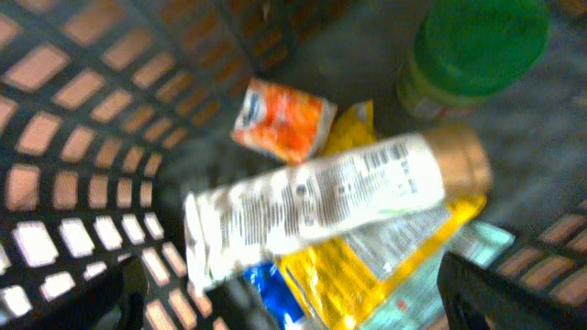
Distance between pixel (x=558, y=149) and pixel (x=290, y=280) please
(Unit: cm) 22.9 cm
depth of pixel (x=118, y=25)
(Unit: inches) 6.1 in
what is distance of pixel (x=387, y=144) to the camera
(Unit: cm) 19.4 cm
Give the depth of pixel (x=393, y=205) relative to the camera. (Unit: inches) 7.3 in
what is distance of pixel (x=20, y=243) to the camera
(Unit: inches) 5.8 in
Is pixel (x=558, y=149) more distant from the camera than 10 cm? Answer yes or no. Yes
